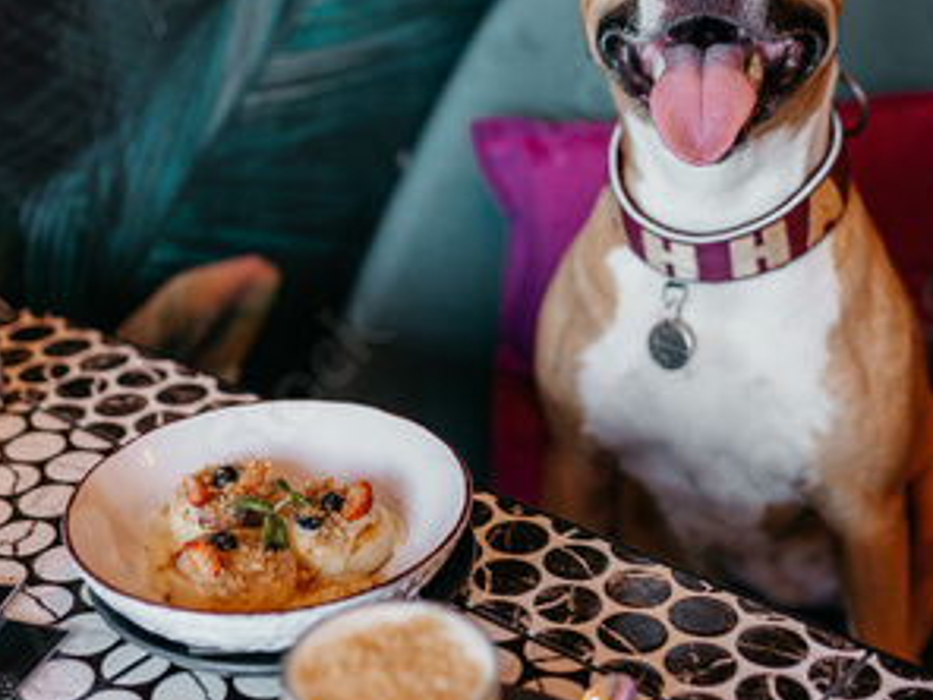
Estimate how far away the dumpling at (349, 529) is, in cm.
96.2
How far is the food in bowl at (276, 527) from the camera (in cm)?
95.8
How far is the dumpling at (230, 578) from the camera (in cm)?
92.4
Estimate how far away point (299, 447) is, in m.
1.035
